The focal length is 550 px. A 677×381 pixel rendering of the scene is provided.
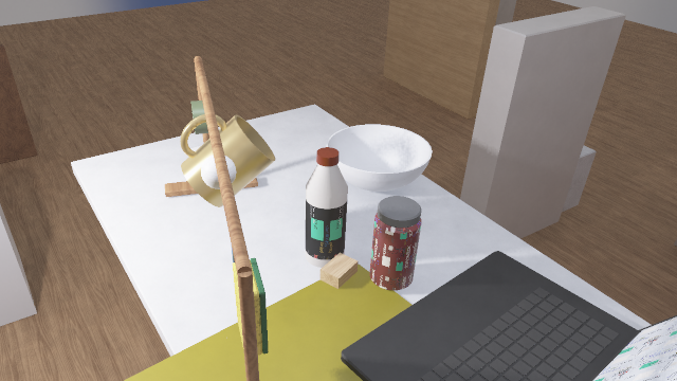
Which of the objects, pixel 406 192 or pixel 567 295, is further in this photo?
pixel 406 192

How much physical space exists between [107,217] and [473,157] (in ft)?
4.127

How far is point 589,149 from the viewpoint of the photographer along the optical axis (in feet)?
7.108

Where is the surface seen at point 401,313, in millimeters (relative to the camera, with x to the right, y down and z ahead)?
(81, 159, 704)

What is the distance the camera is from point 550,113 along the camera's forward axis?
5.877 feet

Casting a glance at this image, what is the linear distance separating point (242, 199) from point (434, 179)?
160.0 cm

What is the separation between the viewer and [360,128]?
41.64 inches

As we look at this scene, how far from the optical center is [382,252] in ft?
2.376

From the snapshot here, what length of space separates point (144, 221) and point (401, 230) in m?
0.432

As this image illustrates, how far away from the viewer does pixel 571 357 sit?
0.655 m

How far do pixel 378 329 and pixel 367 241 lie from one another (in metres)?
0.200

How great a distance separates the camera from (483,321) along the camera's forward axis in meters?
0.700

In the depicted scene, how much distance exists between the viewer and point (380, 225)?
71.0 centimetres

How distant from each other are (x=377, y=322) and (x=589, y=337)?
10.31 inches

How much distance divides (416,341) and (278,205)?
0.367 metres

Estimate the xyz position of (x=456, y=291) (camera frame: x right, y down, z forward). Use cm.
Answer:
(15.9, 13.7, 74.5)

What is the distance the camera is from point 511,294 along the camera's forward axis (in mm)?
744

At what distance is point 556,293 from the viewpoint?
75.0 cm

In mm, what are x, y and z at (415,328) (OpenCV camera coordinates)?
(96, 173, 683)
